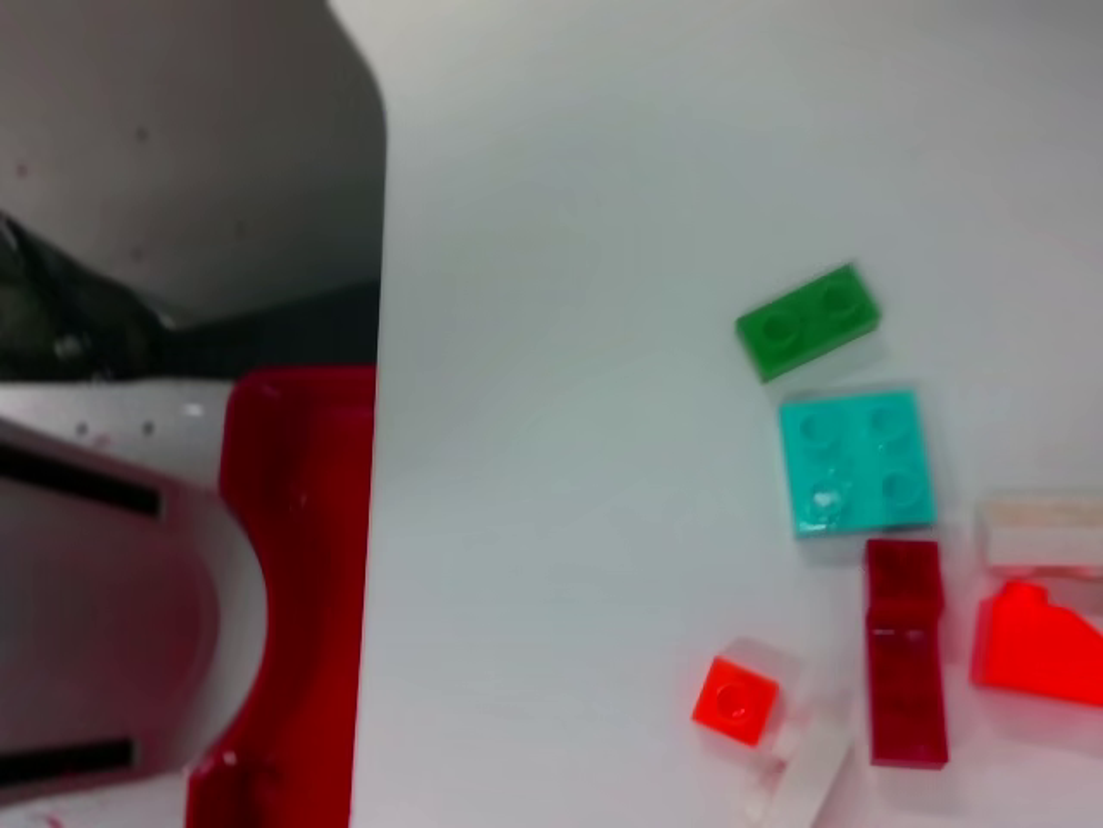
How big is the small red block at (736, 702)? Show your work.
Actual size ≈ 1.5 cm
Opposite edges: (704, 689), (769, 715)
Size in the image = √((769 − 704)² + (715 − 689)²) = 70 px
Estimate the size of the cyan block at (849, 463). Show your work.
Actual size ≈ 3.1 cm
Opposite edges: (787, 471), (926, 455)
Size in the image = √((926 − 787)² + (471 − 455)²) = 140 px
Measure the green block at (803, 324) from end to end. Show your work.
Actual size ≈ 3.2 cm
Opposite edges: (748, 353), (868, 292)
Size in the image = √((868 − 748)² + (353 − 292)²) = 135 px
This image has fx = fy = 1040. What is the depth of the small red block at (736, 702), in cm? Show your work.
Depth = focal length × actual size ÷ size in the image = 1040 × 1.5 ÷ 70 = 22.3 cm
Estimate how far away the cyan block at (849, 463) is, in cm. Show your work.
Depth = focal length × actual size ÷ size in the image = 1040 × 3.1 ÷ 140 = 23.0 cm
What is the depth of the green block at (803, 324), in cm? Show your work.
Depth = focal length × actual size ÷ size in the image = 1040 × 3.2 ÷ 135 = 24.7 cm
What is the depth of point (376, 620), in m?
0.262
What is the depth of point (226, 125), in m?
0.718
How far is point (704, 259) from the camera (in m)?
0.271
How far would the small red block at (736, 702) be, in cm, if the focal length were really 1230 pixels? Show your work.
Depth = focal length × actual size ÷ size in the image = 1230 × 1.5 ÷ 70 = 26.4 cm
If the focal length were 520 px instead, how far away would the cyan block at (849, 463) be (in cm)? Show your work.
Depth = focal length × actual size ÷ size in the image = 520 × 3.1 ÷ 140 = 11.5 cm
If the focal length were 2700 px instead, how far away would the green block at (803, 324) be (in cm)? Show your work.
Depth = focal length × actual size ÷ size in the image = 2700 × 3.2 ÷ 135 = 64.0 cm
